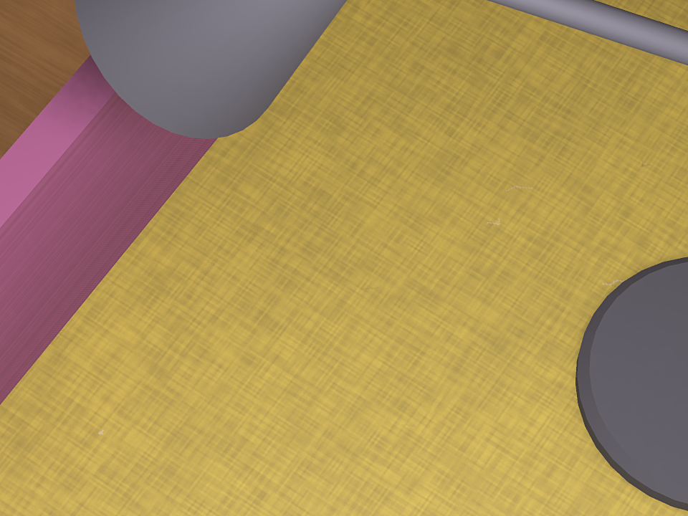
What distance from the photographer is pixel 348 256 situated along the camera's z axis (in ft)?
3.69

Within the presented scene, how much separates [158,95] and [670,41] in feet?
0.62

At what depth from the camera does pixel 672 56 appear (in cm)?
85.1

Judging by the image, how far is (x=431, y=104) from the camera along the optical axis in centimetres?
116.5

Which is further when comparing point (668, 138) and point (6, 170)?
point (668, 138)

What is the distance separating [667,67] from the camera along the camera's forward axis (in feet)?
3.87

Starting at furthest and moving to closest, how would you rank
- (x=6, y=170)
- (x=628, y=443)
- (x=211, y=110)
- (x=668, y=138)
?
(x=668, y=138) → (x=628, y=443) → (x=6, y=170) → (x=211, y=110)

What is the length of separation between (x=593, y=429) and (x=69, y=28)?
1094 millimetres

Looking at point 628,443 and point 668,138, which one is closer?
point 628,443

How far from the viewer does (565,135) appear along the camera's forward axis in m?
1.16

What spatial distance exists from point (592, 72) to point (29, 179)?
324 mm

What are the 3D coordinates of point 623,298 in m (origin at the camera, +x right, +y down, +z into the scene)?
(0.130, 0.019, 1.098)

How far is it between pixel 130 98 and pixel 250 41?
0.05 m

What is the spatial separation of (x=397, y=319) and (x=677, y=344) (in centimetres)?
13.1

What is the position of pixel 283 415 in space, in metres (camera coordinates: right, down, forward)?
(-0.028, 0.072, 1.086)

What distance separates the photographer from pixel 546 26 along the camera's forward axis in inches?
46.77

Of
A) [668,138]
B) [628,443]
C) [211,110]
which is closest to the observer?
[211,110]

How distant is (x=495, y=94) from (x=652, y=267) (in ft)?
0.41

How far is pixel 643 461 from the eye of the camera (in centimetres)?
106.0

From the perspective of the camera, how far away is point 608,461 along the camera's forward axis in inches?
42.20

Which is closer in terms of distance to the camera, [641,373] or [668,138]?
[641,373]

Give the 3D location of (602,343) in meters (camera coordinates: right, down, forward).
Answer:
(0.119, 0.039, 1.087)

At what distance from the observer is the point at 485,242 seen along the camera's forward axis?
1.13 meters
